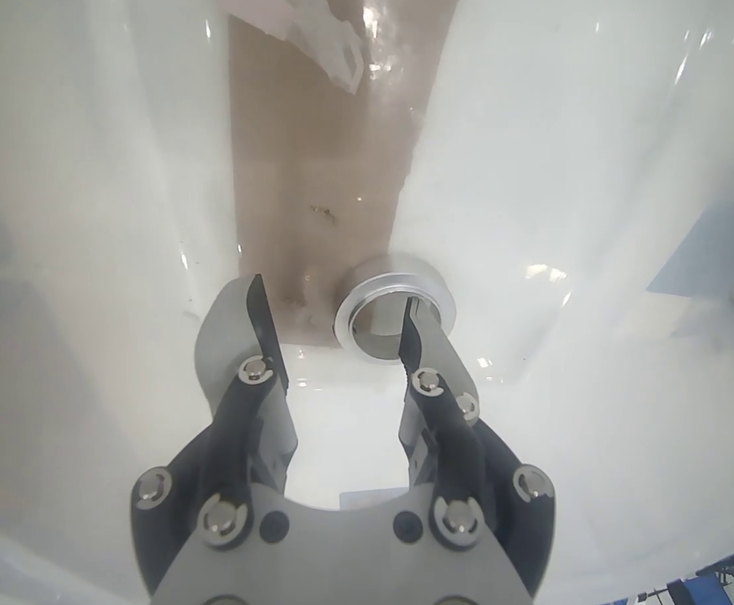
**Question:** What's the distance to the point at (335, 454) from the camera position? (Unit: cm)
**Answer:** 21.5 cm or so.

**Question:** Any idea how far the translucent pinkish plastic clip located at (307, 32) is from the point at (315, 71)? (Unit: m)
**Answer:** Around 0.010 m.

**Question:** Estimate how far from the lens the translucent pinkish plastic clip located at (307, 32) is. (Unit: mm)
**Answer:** Close to 83 mm.

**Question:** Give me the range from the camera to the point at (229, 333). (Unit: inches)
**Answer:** 4.0 in or so.

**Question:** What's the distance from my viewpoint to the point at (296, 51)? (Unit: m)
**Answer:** About 0.086 m from the camera.

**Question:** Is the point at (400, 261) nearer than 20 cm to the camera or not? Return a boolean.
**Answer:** True

